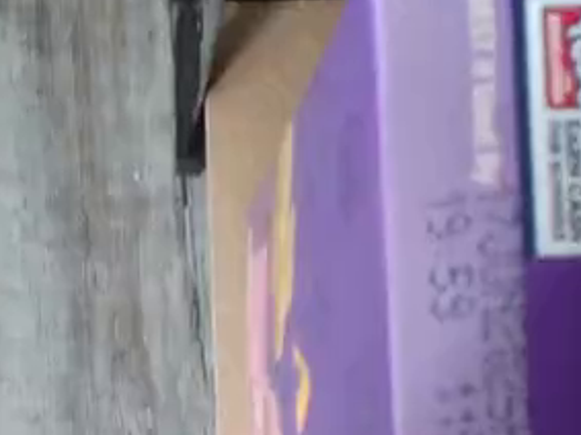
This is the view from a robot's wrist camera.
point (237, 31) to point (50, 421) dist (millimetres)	135
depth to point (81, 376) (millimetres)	376
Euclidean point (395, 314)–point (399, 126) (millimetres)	18
